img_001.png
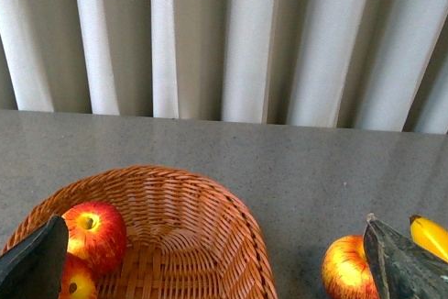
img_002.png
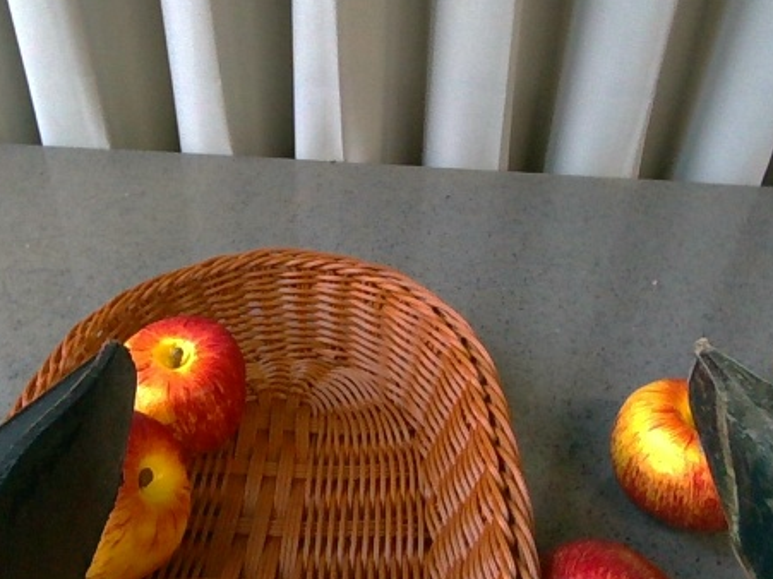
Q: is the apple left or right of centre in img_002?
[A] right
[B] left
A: [A] right
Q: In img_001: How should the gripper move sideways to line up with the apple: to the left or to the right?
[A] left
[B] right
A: [B] right
